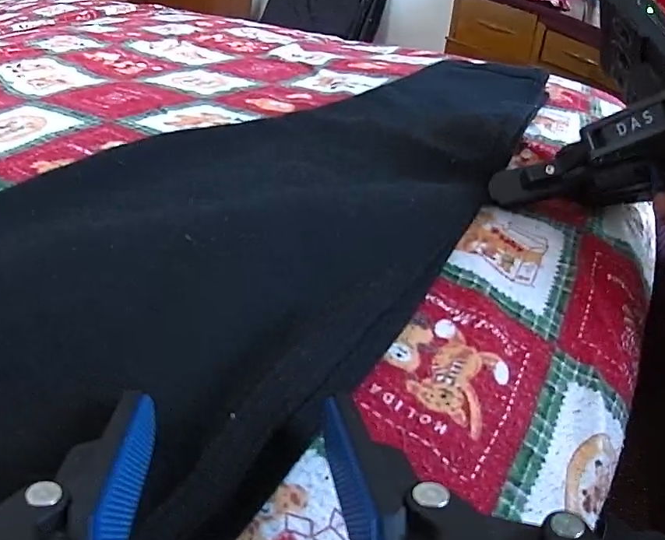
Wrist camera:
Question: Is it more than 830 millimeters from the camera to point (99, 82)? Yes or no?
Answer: No.

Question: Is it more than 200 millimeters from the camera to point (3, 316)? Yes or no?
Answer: No.

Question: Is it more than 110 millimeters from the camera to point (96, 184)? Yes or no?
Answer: Yes.

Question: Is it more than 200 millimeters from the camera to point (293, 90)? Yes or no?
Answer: Yes.

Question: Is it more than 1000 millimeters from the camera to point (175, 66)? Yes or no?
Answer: No.

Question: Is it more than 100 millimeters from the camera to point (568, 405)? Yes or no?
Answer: Yes.

